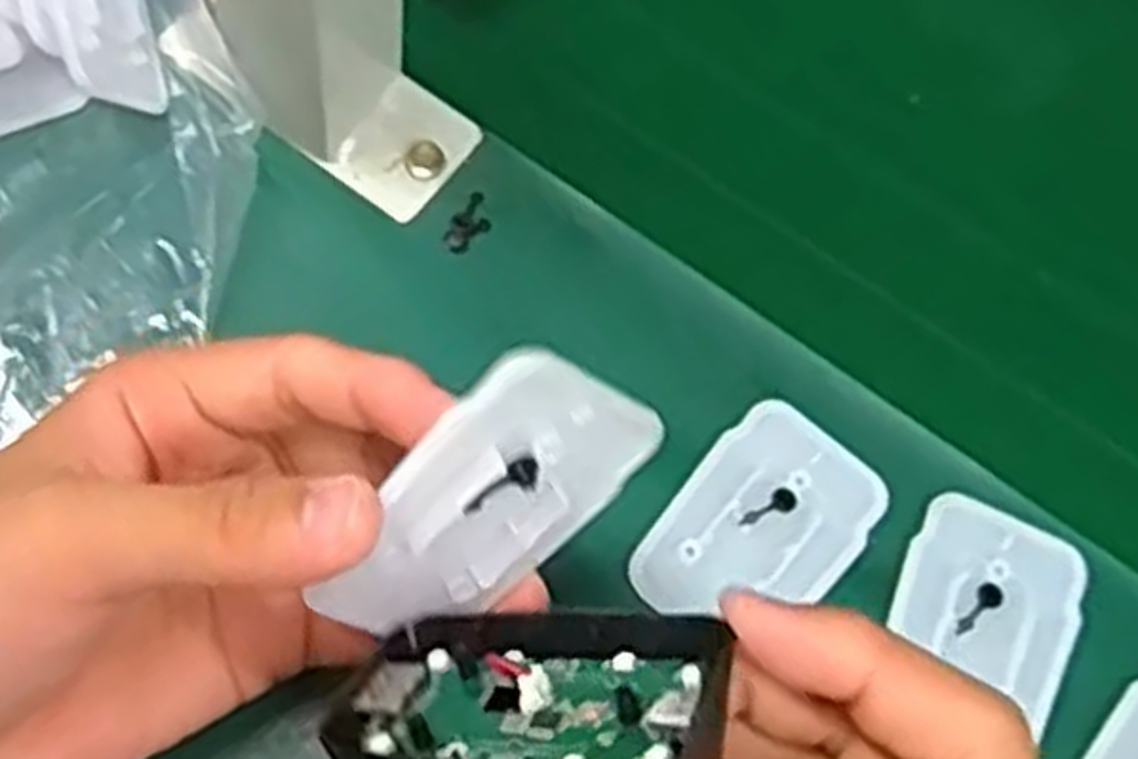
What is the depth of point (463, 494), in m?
0.251
